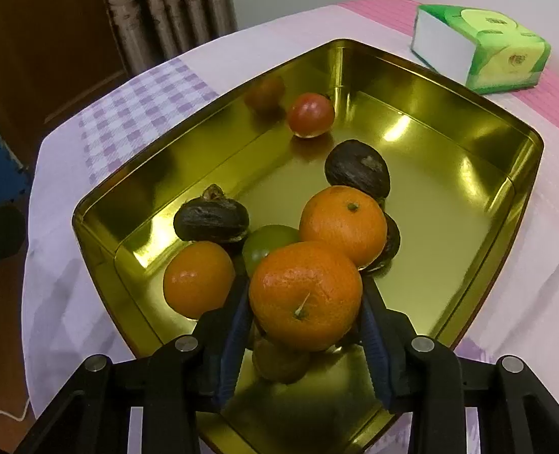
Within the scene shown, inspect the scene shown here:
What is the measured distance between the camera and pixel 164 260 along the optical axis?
0.582ft

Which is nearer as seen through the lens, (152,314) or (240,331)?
(240,331)

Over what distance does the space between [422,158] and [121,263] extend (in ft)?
0.696

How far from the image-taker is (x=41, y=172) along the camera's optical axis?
246 mm

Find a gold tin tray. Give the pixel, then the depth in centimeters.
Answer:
[479,124], 17.3 centimeters

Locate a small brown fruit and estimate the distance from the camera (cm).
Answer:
(281, 360), 12.2 cm

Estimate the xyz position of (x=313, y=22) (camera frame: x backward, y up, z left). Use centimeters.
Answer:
(-34.1, 26.5, -4.0)

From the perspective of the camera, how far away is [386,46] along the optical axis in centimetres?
29.2

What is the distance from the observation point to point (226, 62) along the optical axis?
11.66 inches

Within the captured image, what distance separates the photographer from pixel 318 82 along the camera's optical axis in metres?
0.227

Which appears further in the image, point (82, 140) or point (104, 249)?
point (82, 140)

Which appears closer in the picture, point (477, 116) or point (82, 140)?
point (477, 116)

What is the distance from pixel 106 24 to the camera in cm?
80.5

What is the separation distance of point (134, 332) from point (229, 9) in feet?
3.634

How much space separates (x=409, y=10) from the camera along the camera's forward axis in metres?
0.358

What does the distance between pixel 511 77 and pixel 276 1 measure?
704 mm

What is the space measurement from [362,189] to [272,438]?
0.443 ft

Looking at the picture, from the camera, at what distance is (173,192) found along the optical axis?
19.5cm

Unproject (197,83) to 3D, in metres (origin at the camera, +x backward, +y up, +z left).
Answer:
(-0.279, 0.140, 0.084)
